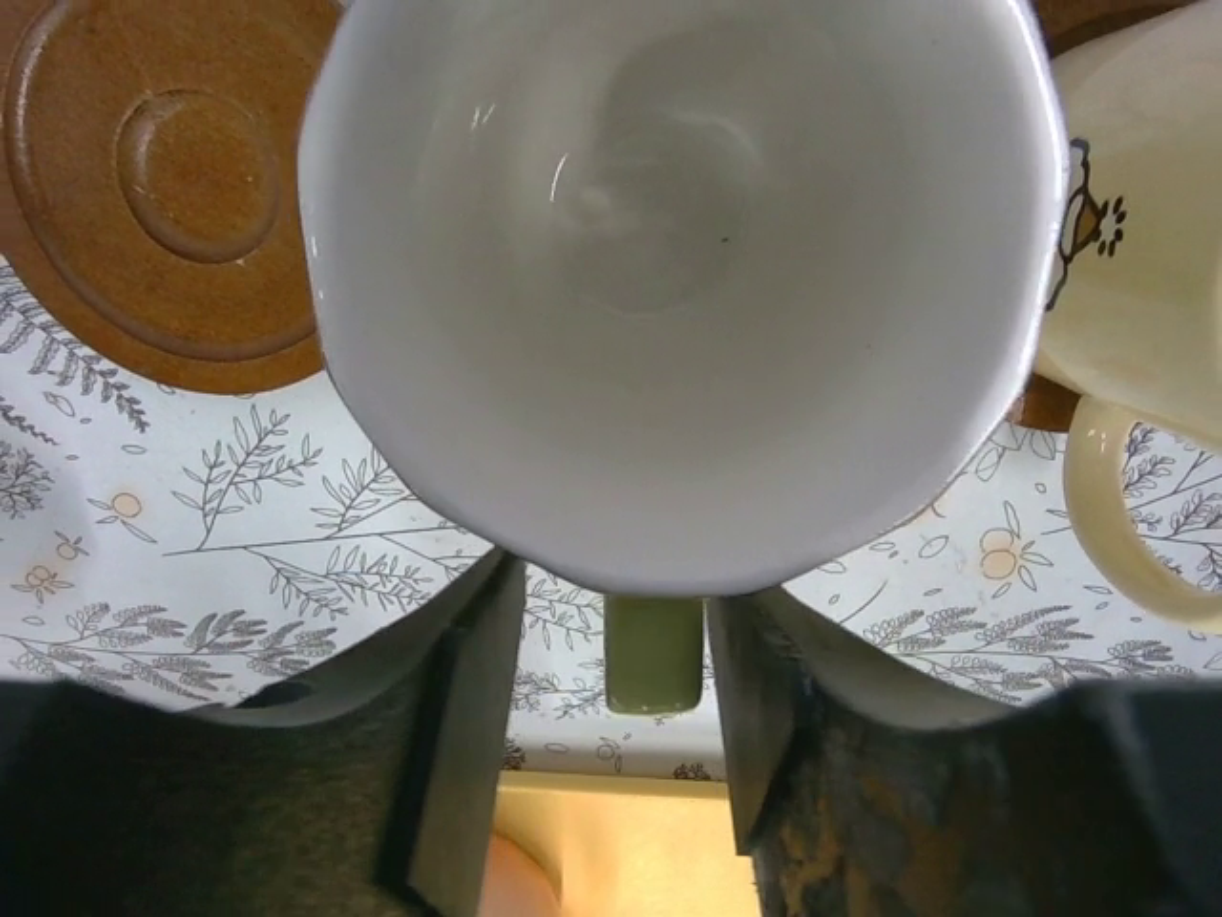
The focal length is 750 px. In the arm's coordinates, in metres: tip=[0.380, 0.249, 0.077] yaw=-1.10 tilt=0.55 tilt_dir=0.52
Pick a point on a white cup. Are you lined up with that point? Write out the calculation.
White cup: pixel (1131, 339)
Where the gripper would land: (614, 560)
Gap right in the image ≈ 0.084 m
Gap up in the image ≈ 0.047 m
Image right, in the arm's axes = (cos(yaw), sin(yaw)) = (cos(-1.10), sin(-1.10)) = (0.454, -0.891)
Image up, in the arm's axes = (-sin(yaw), cos(yaw)) = (0.891, 0.454)
Move = gap right · image right + gap up · image up = 0.084 · (0.454, -0.891) + 0.047 · (0.891, 0.454) = (0.080, -0.054) m
New position = tip + move = (0.380, 0.249) + (0.080, -0.054) = (0.460, 0.195) m
Distance to move = √(0.080² + (-0.054)²) = 0.097 m
Lined up (within 0.02 m)? 0.097 ≥ 0.02, so no
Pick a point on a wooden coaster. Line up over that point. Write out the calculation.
Wooden coaster: pixel (149, 113)
Where the gripper would land: (614, 560)
Gap right in the image ≈ -0.115 m
Gap up in the image ≈ 0.090 m
Image right, in the arm's axes = (cos(yaw), sin(yaw)) = (cos(-1.10), sin(-1.10)) = (0.454, -0.891)
Image up, in the arm's axes = (-sin(yaw), cos(yaw)) = (0.891, 0.454)
Move = gap right · image right + gap up · image up = -0.115 · (0.454, -0.891) + 0.090 · (0.891, 0.454) = (0.028, 0.143) m
New position = tip + move = (0.380, 0.249) + (0.028, 0.143) = (0.408, 0.392) m
Distance to move = √(0.028² + 0.143²) = 0.146 m
Lined up before the move (within 0.02 m)? 0.146 ≥ 0.02, so no
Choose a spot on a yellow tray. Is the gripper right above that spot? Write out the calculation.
Yellow tray: pixel (631, 849)
Where the gripper would land: (614, 560)
Gap right in the image ≈ 0.003 m
Gap up in the image ≈ -0.146 m
Image right, in the arm's axes = (cos(yaw), sin(yaw)) = (cos(-1.10), sin(-1.10)) = (0.454, -0.891)
Image up, in the arm's axes = (-sin(yaw), cos(yaw)) = (0.891, 0.454)
Move = gap right · image right + gap up · image up = 0.003 · (0.454, -0.891) + (-0.146) · (0.891, 0.454) = (-0.129, -0.069) m
New position = tip + move = (0.380, 0.249) + (-0.129, -0.069) = (0.251, 0.180) m
Distance to move = √((-0.129)² + (-0.069)²) = 0.146 m
Lined up (within 0.02 m)? 0.146 ≥ 0.02, so no
